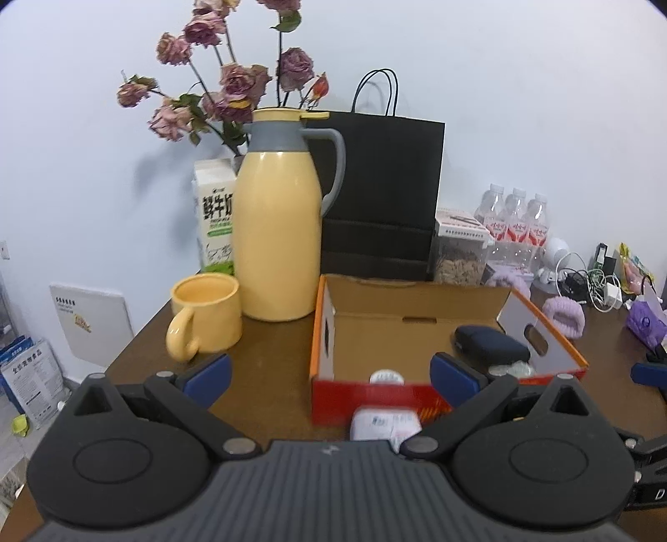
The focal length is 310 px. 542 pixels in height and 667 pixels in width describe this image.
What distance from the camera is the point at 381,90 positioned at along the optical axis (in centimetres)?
55.9

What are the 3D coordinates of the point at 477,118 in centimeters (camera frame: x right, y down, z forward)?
(31.9, -34.9, 56.1)

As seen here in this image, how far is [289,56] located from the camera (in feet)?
1.269

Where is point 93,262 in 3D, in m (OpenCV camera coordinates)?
(-0.745, -0.051, 0.767)

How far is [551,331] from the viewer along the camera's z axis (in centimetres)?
35.2

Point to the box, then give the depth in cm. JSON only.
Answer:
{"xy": [417, 309], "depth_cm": 48.9}

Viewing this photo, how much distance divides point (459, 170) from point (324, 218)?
0.321 metres

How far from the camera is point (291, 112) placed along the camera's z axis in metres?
0.382

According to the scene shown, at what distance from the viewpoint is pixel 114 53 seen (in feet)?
1.681

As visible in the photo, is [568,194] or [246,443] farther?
[568,194]

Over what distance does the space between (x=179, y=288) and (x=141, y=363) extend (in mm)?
119

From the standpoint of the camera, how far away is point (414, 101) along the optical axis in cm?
56.2

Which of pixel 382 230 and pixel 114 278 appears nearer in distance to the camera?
pixel 382 230

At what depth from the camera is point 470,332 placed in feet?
1.276

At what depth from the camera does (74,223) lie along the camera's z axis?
2.355ft

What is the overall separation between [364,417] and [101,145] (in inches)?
35.36

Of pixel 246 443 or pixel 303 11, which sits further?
pixel 303 11

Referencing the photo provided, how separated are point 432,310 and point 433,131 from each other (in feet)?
1.012
